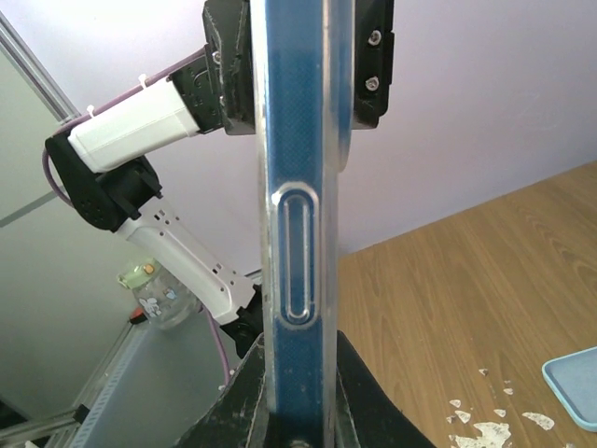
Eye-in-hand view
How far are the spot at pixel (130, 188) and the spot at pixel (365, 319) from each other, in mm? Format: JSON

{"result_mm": 403}

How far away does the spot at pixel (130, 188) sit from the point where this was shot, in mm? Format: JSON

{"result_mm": 443}

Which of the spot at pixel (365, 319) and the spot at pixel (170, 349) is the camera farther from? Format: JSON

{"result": "spot at pixel (170, 349)"}

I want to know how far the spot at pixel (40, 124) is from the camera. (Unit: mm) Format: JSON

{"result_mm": 773}

